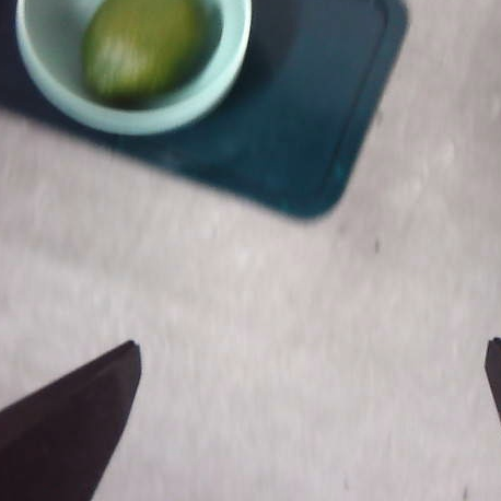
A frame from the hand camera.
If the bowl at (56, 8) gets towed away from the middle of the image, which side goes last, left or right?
right

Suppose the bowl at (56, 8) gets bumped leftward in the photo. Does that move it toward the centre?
no

